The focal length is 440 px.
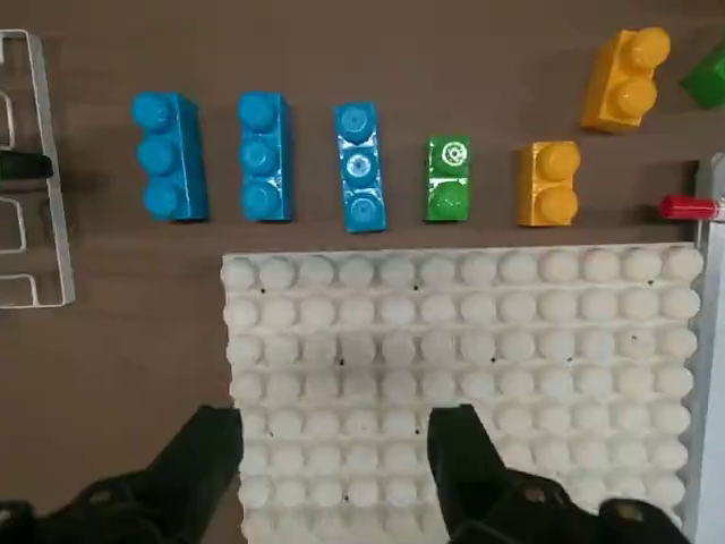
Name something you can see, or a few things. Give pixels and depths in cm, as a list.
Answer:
- untouched blocks (357, 164): 31.4 cm

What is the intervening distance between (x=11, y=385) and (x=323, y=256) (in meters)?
0.323

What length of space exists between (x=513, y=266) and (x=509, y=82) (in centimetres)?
15.1

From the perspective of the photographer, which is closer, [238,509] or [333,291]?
[333,291]

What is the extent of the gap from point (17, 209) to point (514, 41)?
440 millimetres

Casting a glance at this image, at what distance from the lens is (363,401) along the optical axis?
358 millimetres

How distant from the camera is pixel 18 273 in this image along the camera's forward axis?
1.258ft

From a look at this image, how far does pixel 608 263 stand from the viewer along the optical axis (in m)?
0.333

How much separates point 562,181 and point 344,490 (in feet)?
1.002

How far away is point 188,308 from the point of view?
388mm

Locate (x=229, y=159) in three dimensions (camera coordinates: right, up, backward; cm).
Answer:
(-11.5, 9.9, -36.9)

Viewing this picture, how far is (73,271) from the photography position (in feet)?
1.272

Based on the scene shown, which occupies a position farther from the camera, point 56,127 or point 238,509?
point 238,509

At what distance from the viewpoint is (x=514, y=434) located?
36.1cm

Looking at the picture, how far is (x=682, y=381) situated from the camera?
346 mm

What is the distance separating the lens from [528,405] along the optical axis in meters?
0.360

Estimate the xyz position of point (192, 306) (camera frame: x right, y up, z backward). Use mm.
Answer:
(-154, -26, -388)
